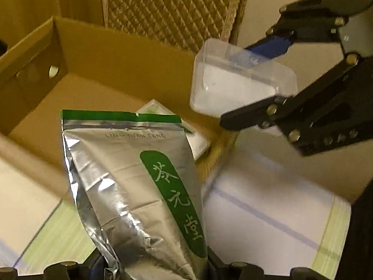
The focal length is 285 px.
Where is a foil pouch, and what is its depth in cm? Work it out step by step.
Pixel: (138, 202)
Edge pixels: (83, 225), (202, 210)
Apparent size = sqrt((202 - 83)^2 + (225 - 210)^2) = 120 px
Physical size ≈ 5.7 cm
Depth = focal length * physical size / apparent size = 285 * 5.7 / 120 = 13.5 cm
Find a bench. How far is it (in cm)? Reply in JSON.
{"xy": [267, 207], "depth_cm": 37.0}
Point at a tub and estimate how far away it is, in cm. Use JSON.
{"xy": [240, 87], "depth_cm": 18.6}
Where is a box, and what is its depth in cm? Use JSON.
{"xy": [98, 84], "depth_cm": 47.6}
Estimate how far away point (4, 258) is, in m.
0.34
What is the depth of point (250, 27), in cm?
69.7
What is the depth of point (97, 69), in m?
0.44
